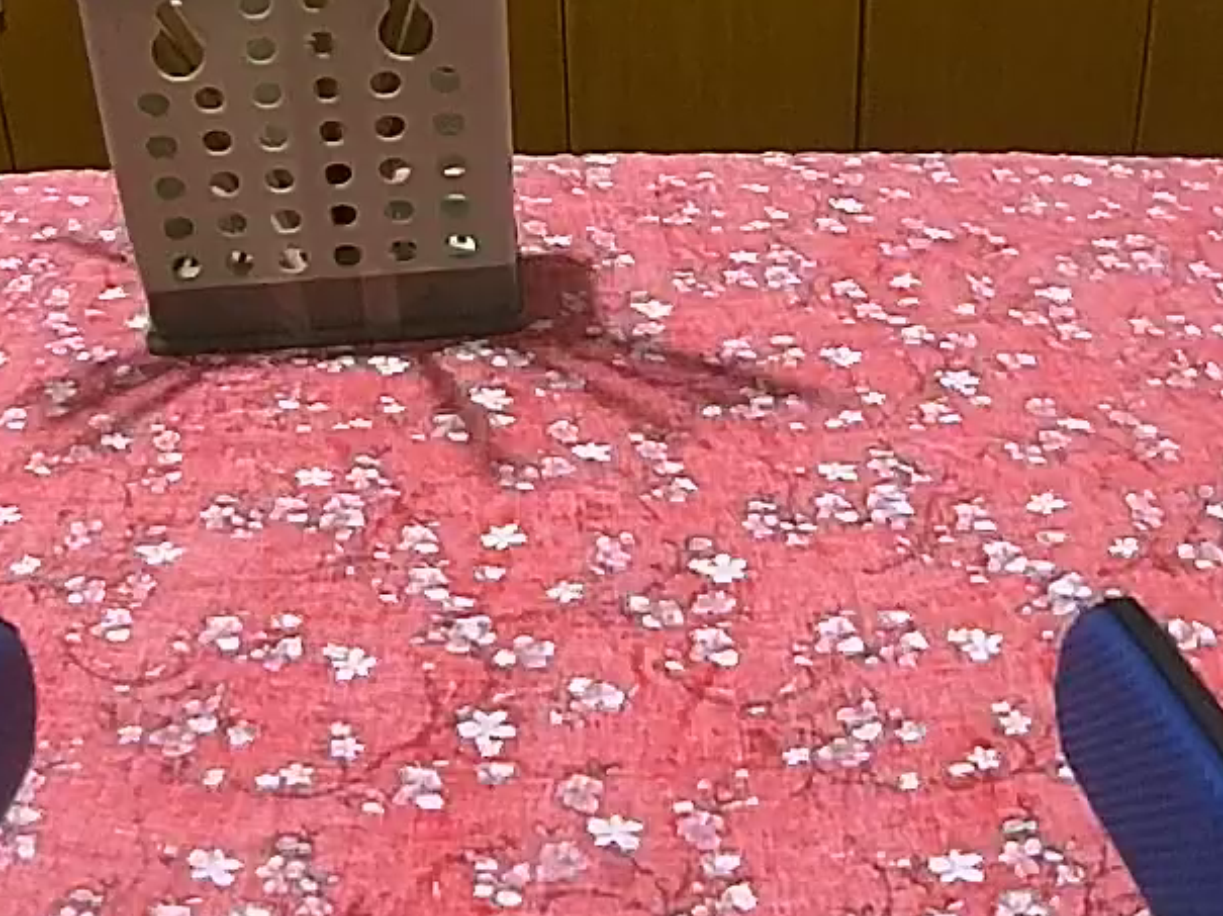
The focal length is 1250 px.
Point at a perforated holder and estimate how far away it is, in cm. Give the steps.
Location: (302, 83)
Edges: (104, 122), (508, 101)
Apparent span = sqrt((508 - 104)**2 + (122 - 101)**2) = 405 px
True span ~ 12.7 cm
Distance = focal length * true span / apparent span = 1250 * 12.7 / 405 = 39.2 cm
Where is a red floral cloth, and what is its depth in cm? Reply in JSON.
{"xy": [548, 904], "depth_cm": 21.7}
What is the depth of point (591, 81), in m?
1.567
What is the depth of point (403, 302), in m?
0.408
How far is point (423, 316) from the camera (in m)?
0.411
